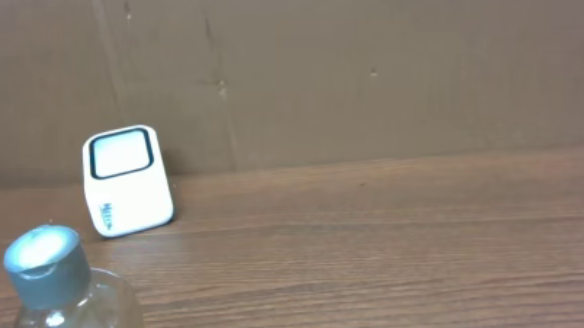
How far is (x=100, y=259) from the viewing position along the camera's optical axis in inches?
19.03

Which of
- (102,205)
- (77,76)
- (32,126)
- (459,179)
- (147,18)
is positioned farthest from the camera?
(32,126)

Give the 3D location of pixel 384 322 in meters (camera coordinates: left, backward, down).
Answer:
(-0.069, -0.352, 0.120)

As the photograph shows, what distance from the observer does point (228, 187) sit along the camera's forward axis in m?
0.605

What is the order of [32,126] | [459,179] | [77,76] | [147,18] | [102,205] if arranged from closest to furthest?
[102,205] → [459,179] → [147,18] → [77,76] → [32,126]

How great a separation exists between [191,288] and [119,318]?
0.695ft

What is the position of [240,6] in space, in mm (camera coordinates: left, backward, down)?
(62, -570, -188)

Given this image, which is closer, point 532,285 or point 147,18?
point 532,285

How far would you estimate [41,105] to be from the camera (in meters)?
0.653

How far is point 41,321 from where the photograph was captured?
0.195 m

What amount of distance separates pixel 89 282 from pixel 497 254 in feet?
1.110

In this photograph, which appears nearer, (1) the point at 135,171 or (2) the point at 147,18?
(1) the point at 135,171

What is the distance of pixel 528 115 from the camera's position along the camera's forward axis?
0.584 m

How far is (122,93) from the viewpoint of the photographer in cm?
63.2

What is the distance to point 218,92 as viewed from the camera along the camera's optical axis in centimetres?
61.6

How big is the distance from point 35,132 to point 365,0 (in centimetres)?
49.4

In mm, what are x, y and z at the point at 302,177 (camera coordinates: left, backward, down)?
(-13, -605, 18)

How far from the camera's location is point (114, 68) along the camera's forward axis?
61.8 cm

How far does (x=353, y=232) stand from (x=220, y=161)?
257 millimetres

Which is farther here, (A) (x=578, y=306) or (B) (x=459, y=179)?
(B) (x=459, y=179)

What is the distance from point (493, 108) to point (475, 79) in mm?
43

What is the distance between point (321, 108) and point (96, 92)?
30.7cm

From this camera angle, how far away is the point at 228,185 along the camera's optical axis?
0.615m
